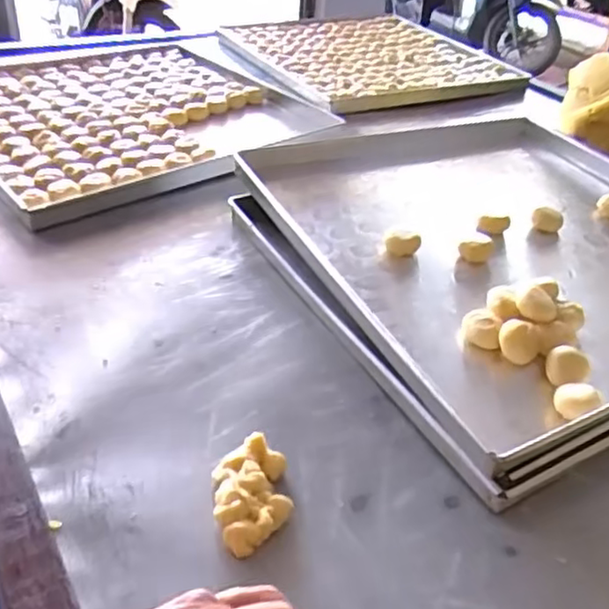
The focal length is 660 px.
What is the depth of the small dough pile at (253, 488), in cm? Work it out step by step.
Edges: (253, 432), (253, 553)
Real size ≈ 8.9 cm
Size in pixels = 553 - 432 = 121 px
Distance from the camera = focal length * real size / size in pixels = 660 * 8.9 / 121 = 48.5 cm
